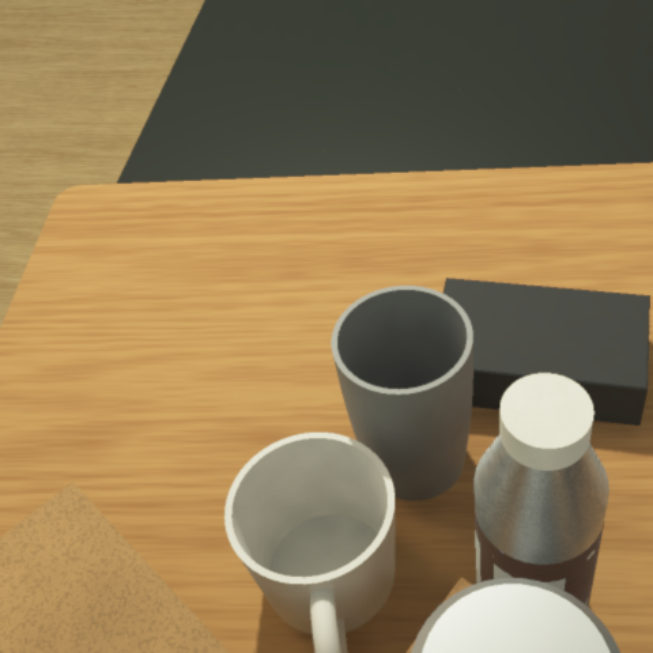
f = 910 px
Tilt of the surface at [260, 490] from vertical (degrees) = 5
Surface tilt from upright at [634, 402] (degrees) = 0
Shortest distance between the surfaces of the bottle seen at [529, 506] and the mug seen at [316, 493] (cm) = 3
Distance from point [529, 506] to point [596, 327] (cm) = 18
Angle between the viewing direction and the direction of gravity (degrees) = 42
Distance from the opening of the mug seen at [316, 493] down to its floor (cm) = 6
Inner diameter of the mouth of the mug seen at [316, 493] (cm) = 7
